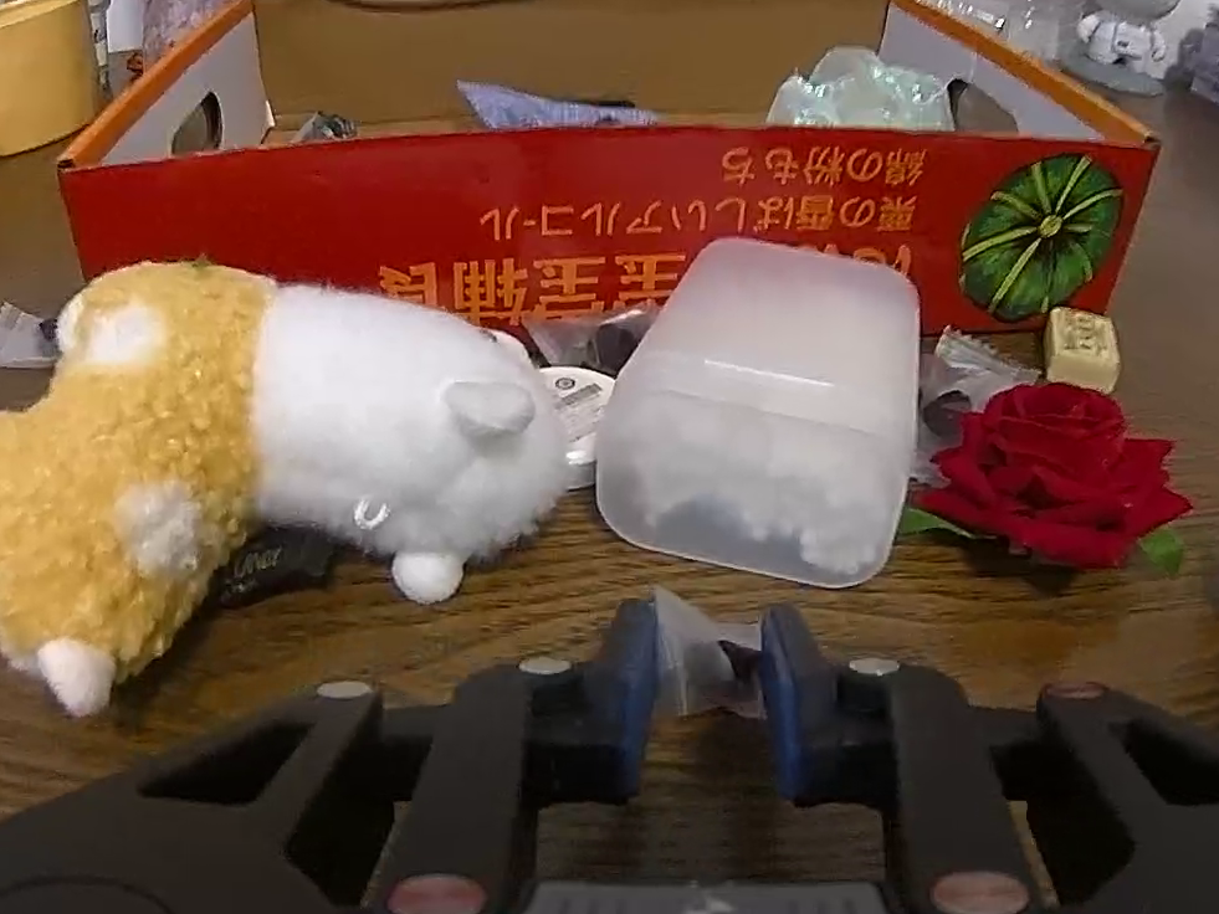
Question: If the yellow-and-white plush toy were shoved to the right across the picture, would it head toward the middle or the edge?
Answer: the middle

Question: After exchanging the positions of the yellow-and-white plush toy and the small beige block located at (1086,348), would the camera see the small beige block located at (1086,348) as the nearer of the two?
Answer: yes

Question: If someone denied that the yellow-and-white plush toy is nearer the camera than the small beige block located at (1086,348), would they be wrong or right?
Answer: wrong

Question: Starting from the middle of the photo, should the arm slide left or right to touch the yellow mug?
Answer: left

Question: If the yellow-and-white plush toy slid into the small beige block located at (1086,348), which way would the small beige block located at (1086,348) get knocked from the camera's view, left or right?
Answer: right

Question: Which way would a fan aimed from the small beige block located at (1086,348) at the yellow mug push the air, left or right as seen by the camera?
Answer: left

